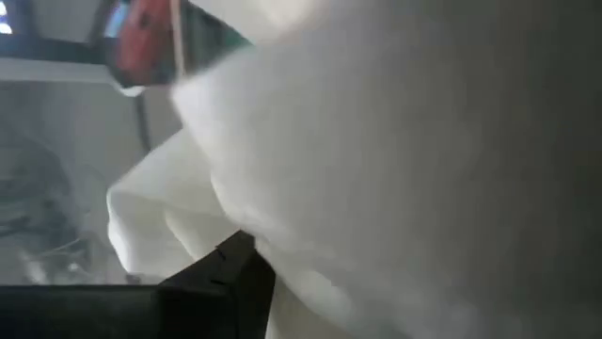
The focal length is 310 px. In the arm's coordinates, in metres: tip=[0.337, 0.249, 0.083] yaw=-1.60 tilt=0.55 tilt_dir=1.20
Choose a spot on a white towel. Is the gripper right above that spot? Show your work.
White towel: at (377, 161)
Spot straight below the gripper: (331, 225)
Offset right in the picture ≈ 0.016 m
Offset up in the picture ≈ 0.024 m
Picture right, in the arm's axes = (cos(yaw), sin(yaw)) = (cos(-1.60), sin(-1.60)) = (-0.029, -1.000)
Picture up, in the arm's axes = (-sin(yaw), cos(yaw)) = (1.000, -0.029)
Move = offset right * picture right + offset up * picture up = 0.016 * (-0.029, -1.000) + 0.024 * (1.000, -0.029) = (0.024, -0.017) m
New position = tip + move = (0.337, 0.249) + (0.024, -0.017) = (0.361, 0.232) m
Length of the move = sqrt(0.024^2 + (-0.017)^2) = 0.029 m
Lined up (within 0.02 m)? 0.029 >= 0.02, so no
